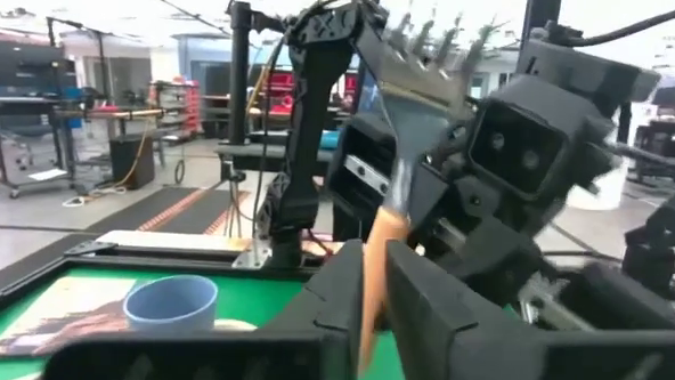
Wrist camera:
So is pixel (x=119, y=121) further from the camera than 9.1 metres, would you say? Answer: No.
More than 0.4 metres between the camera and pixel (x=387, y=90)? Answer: No.
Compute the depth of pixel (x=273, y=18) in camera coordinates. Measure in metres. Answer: 1.03
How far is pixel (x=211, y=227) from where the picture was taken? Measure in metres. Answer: 2.94
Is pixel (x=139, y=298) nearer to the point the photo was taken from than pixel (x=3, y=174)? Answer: Yes.
